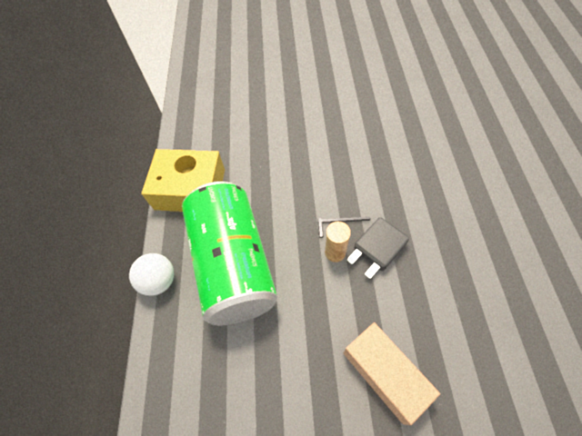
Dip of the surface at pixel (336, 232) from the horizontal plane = 0°
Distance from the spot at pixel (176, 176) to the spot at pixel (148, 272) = 110 mm
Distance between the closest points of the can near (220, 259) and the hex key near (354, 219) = 65 mm
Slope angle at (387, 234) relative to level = 0°
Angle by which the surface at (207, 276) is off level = 33°
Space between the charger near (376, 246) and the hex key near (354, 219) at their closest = 7 mm
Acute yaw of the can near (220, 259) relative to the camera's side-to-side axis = 73°
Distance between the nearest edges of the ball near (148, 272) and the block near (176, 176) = 62 mm
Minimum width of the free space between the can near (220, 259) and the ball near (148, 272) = 24 mm
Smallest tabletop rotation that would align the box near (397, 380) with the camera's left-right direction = 51°
